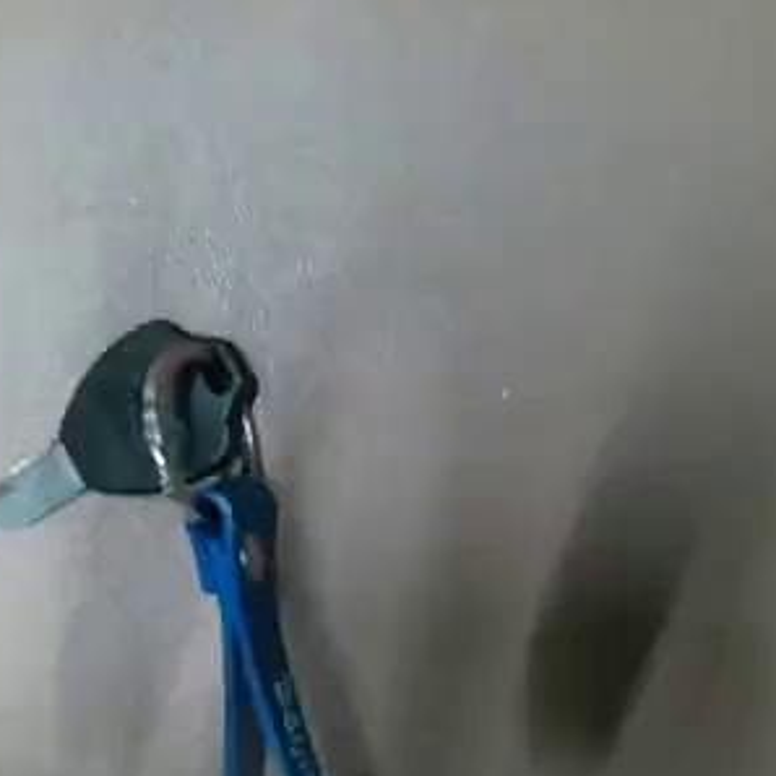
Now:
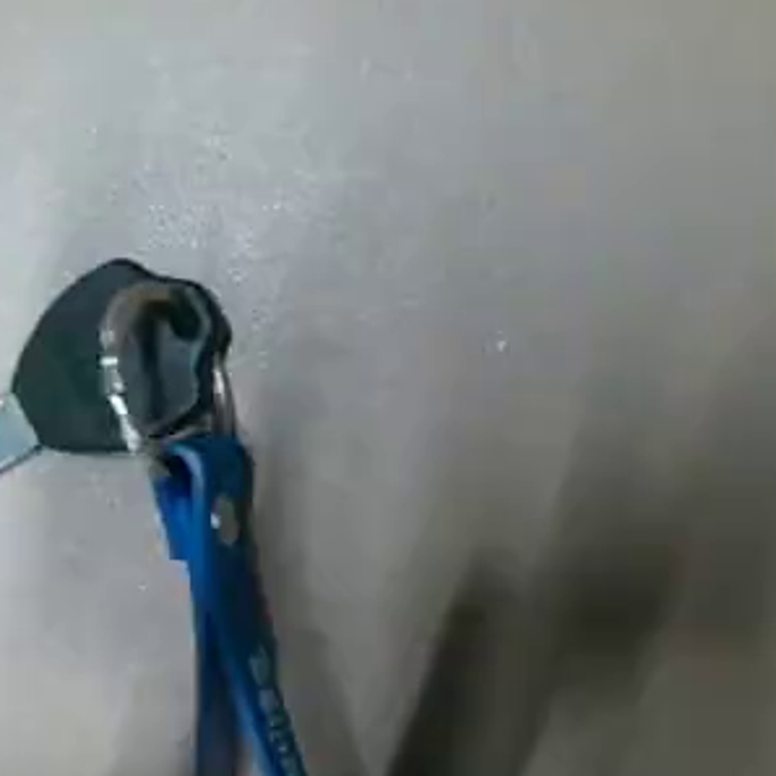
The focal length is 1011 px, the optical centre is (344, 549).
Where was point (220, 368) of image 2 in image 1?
[248, 417]
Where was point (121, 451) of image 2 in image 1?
[158, 494]
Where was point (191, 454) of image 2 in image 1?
[222, 499]
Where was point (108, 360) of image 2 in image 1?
[148, 415]
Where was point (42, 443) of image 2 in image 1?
[87, 486]
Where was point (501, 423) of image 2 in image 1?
[505, 453]
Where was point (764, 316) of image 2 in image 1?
[745, 351]
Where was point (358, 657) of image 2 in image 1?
[377, 671]
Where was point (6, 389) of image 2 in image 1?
[54, 438]
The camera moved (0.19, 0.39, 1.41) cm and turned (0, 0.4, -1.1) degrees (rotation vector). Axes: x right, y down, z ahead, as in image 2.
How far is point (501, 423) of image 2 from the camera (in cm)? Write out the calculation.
In image 1: (505, 453)
Lens distortion: small
With the camera's turn undone = (505, 453) rotated by (0, -0.4, 1.1) degrees = (500, 456)
Disparity in y = 456 − 423 = 33 px
Pixels from centre = 456 − 549 = -93 px
Depth = (focal length × move down − pixels from centre × move ahead) ÷ disparity = (1011 × 0.39 − (-93) × 1.41) ÷ 33 = (394.29 − (-131.13)) ÷ 33 = 525.42 ÷ 33 = 15.9 cm
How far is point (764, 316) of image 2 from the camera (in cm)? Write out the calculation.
In image 1: (745, 351)
Lens distortion: small
With the camera's turn undone = (745, 351) rotated by (0, -0.4, 1.1) degrees = (741, 359)
Disparity in y = 359 − 316 = 43 px
Pixels from centre = 359 − 549 = -190 px
Depth = (focal length × move down − pixels from centre × move ahead) ÷ disparity = (1011 × 0.39 − (-190) × 1.41) ÷ 43 = (394.29 − (-267.9)) ÷ 43 = 662.19 ÷ 43 = 15.4 cm
